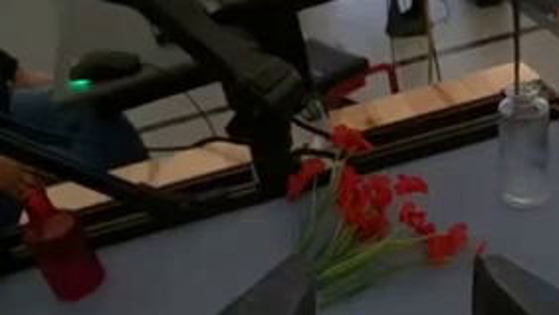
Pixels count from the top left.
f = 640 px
Which of point (179, 248) and point (351, 28) is at the greater distance from the camera?
A: point (179, 248)
B: point (351, 28)

B

Which is closer: point (476, 125), point (405, 44)?
A: point (405, 44)
B: point (476, 125)

B

Is point (494, 0) at less than 800 cm from the camera?
A: No
B: Yes

B

Which is nearest the camera out of point (288, 125) and point (280, 32)?
A: point (288, 125)
B: point (280, 32)

A

How far is point (179, 248) away from point (280, 32)?
A: 49.9 cm
B: 105.3 cm

A

how far between point (351, 28) and point (476, 125)
A: 504.9 cm
B: 264.1 cm
C: 965.3 cm

B

So how far is point (405, 44) from point (288, 125)?
A: 256.4 cm
B: 118.8 cm

A

